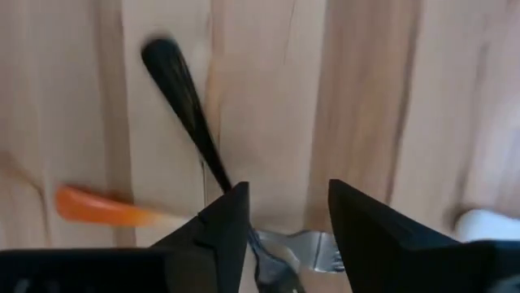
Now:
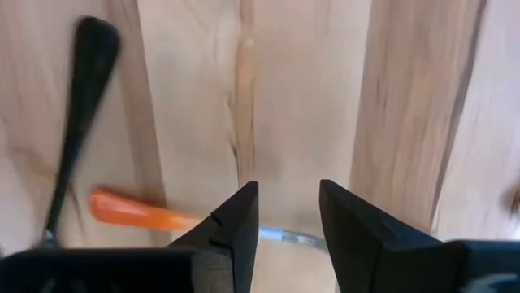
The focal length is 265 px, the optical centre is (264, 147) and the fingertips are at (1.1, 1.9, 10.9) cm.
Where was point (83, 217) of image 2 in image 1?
[48, 215]
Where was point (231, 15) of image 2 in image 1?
[204, 45]
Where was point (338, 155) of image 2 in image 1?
[299, 159]
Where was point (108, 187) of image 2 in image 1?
[76, 185]
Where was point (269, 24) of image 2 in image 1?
[236, 53]
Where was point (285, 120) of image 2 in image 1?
[251, 129]
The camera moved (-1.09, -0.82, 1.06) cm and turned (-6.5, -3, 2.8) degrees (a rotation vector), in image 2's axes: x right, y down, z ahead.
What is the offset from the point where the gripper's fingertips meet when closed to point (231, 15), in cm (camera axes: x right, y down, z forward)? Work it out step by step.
Same point in image 1: (204, 45)
Lens distortion: small
With the camera's turn undone = (204, 45) rotated by (6.5, 3, -2.8) degrees = (210, 13)
Parallax in x = 210 - 231 = -21 px
Pixels from centre = 210 - 264 = -54 px
Depth = (focal length * move right - pixels from centre * move ahead) / parallax = (265 * (-1.09) - (-54) * 1.06) / (-21) = (-288.85 - (-57.24)) / (-21) = -231.61 / (-21) = 11.0 cm
Right of the camera = (x - centre x) * depth / focal length = (231 - 264) * 11.0 / 265 = -1.4 cm
Down from the camera = (y - centre y) * depth / focal length = (15 - 147) * 11.0 / 265 = -5.5 cm
From the fingertips = (right, down, depth) - fingertips = (-1.4, -5.5, 11.0) - (1.1, 1.9, 10.9) = (-2.5, -7.4, 0.1) cm
Between the fingers? no
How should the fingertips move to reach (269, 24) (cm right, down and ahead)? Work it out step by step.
Same point in image 1: (236, 53)
Lens distortion: small
With the camera's turn undone = (236, 53) rotated by (6.5, 3, -2.8) degrees = (243, 19)
Parallax in x = 243 - 269 = -26 px
Pixels from centre = 243 - 264 = -21 px
Depth = (focal length * move right - pixels from centre * move ahead) / parallax = (265 * (-1.09) - (-21) * 1.06) / (-26) = (-288.85 - (-22.26)) / (-26) = -266.59 / (-26) = 10.3 cm
Right of the camera = (x - centre x) * depth / focal length = (269 - 264) * 10.3 / 265 = 0.2 cm
Down from the camera = (y - centre y) * depth / focal length = (24 - 147) * 10.3 / 265 = -4.8 cm
From the fingertips = (right, down, depth) - fingertips = (0.2, -4.8, 10.3) - (1.1, 1.9, 10.9) = (-0.9, -6.7, -0.6) cm
Between the fingers? no
